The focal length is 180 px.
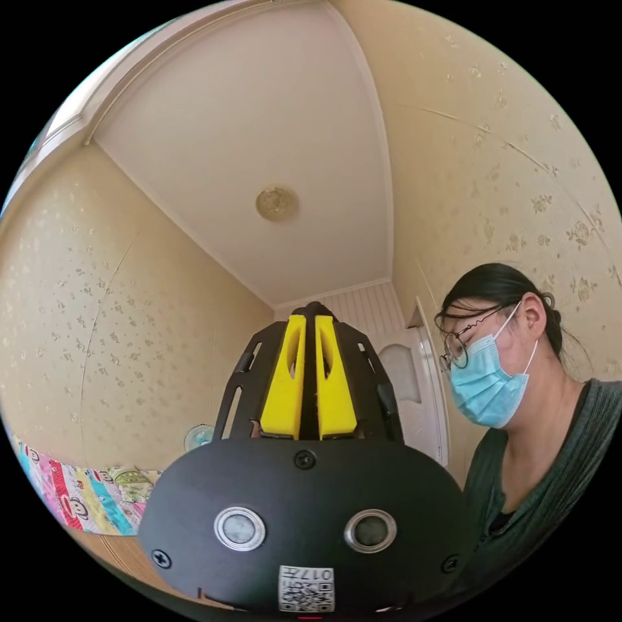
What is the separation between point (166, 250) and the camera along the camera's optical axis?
5.221 feet

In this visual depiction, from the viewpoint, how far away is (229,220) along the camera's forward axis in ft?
6.224

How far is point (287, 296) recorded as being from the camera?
135.09 inches

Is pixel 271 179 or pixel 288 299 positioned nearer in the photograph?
pixel 271 179

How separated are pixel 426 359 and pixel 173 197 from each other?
13.189ft

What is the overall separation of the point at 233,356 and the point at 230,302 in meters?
0.786

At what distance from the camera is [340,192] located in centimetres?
176.9

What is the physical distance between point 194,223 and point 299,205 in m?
1.320

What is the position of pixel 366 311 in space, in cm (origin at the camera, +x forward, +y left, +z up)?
(311.3, -94.0, 8.2)

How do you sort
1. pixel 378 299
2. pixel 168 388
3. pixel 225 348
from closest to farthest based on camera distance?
pixel 168 388
pixel 225 348
pixel 378 299

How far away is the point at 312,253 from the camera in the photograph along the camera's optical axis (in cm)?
257.0

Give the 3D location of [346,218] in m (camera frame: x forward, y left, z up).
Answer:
(2.087, -0.432, 1.229)

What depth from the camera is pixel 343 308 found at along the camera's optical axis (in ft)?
10.821

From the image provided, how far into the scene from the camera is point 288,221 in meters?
2.056

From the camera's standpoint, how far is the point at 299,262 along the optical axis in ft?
8.843

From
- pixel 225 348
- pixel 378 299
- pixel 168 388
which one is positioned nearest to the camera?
pixel 168 388

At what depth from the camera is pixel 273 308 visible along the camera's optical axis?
370.0cm

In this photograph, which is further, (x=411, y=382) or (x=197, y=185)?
(x=411, y=382)

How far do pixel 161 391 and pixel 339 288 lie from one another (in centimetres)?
311.8

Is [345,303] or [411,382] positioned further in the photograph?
[345,303]

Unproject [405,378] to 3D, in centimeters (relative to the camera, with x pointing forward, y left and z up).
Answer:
(248.4, -142.0, -93.3)

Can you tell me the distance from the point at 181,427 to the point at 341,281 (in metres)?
3.147

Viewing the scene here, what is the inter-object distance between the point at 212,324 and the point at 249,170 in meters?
1.837
